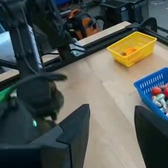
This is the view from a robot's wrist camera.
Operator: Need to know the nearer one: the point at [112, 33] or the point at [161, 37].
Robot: The point at [161, 37].
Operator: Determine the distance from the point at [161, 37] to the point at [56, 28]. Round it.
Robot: 41 cm.
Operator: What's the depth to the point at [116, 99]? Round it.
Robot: 49 cm.
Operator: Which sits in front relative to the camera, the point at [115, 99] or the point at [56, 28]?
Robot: The point at [115, 99].
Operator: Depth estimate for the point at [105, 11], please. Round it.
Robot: 234 cm.
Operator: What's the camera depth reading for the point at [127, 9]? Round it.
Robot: 212 cm.
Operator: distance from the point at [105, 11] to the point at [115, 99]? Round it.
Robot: 216 cm.
